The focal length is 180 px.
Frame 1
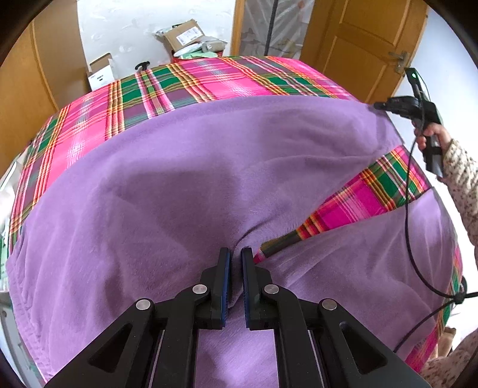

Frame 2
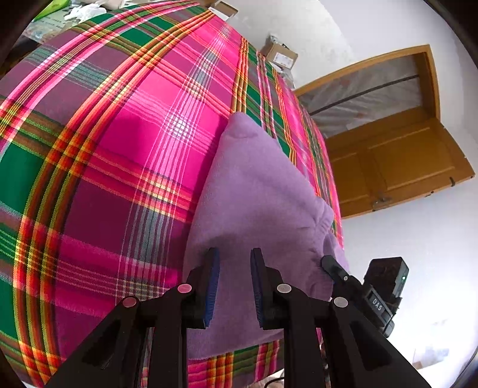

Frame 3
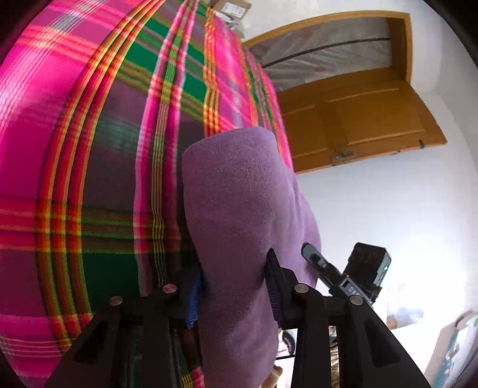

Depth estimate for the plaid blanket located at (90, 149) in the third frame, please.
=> approximately 8.5 cm
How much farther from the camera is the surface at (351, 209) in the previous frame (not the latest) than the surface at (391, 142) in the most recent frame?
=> 32.6 cm
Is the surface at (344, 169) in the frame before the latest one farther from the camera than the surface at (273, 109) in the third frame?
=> yes
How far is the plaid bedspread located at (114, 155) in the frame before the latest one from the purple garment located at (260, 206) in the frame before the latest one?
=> approximately 12.6 cm
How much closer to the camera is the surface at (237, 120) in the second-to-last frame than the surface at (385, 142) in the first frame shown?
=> 6.7 cm
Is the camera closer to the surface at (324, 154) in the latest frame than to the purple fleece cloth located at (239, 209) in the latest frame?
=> no
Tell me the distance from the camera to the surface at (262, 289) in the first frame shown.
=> approximately 7.9 cm
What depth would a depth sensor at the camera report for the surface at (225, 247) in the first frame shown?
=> approximately 13.3 cm
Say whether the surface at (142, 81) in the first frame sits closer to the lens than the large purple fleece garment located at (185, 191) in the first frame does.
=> no
